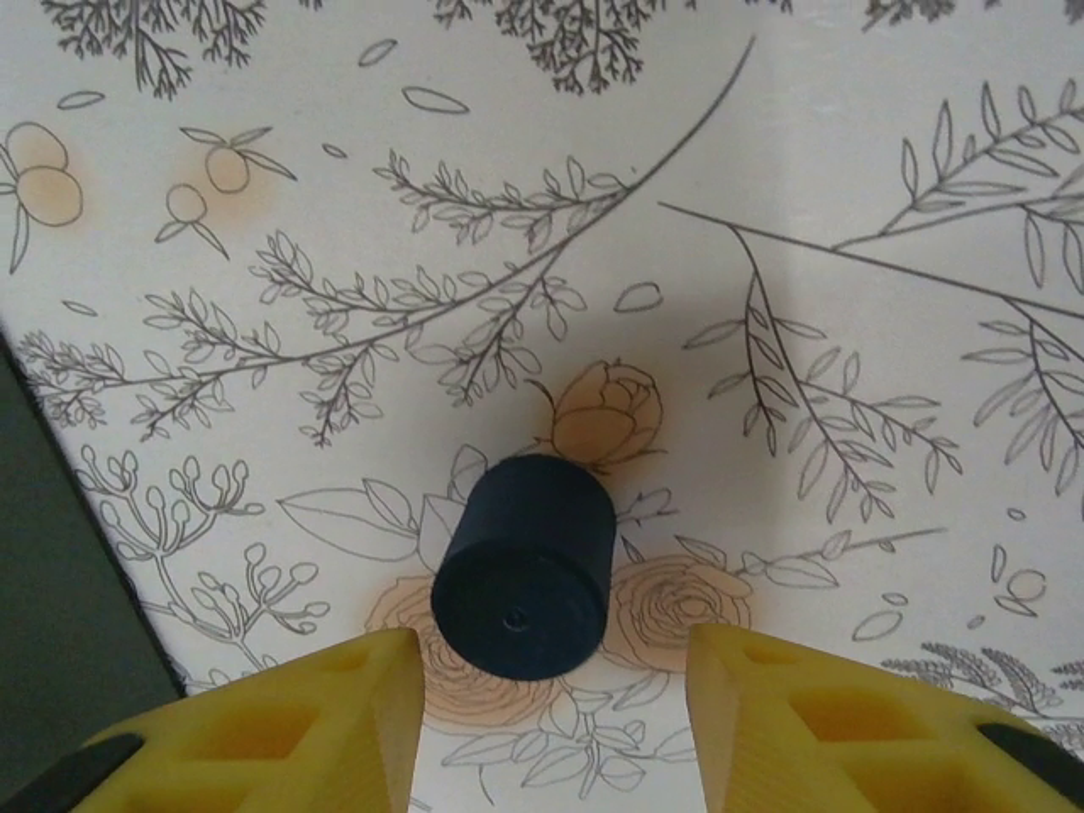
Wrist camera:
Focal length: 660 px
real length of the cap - 3.4cm
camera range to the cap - 8.7cm
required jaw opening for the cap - 2.3cm
